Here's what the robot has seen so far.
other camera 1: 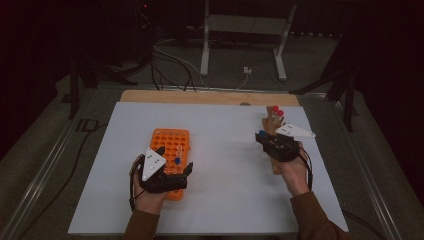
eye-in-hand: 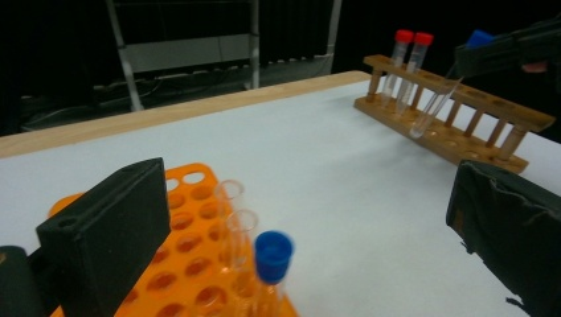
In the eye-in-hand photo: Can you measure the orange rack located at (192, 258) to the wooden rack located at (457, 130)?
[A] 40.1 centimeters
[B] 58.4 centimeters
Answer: A
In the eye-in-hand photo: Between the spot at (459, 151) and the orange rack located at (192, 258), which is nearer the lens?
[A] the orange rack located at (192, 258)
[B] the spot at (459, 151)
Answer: A
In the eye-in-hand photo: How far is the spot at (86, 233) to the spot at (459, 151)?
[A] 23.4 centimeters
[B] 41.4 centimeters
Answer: B
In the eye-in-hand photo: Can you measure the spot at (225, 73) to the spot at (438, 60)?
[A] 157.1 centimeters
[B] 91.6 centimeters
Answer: A
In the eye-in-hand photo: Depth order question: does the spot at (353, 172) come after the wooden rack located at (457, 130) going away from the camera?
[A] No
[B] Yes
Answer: A
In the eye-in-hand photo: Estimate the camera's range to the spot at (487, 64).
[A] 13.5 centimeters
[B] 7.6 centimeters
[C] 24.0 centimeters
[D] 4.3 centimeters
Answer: C
